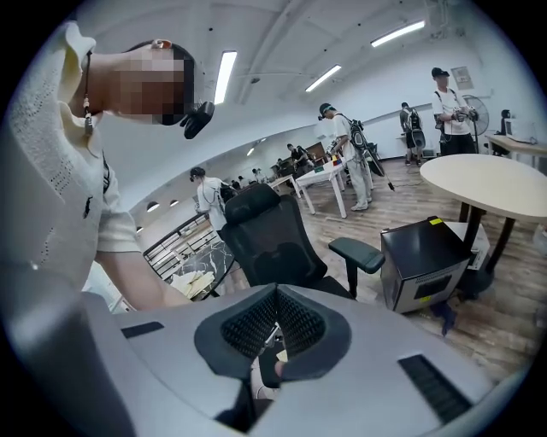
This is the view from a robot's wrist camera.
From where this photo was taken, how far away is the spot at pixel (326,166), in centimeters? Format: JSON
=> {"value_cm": 220.8}
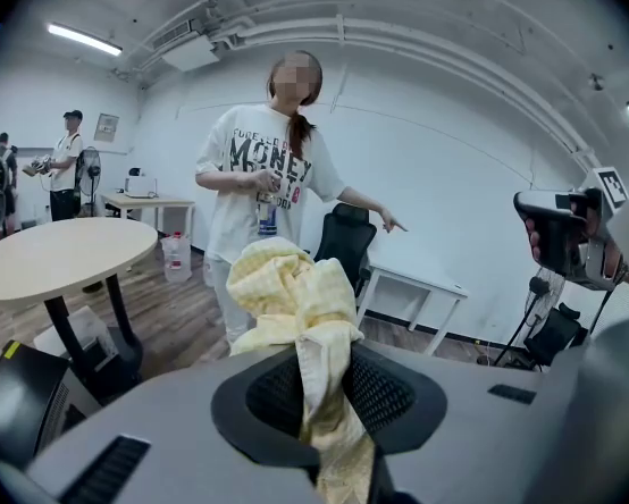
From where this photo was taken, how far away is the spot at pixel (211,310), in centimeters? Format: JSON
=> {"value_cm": 157.7}
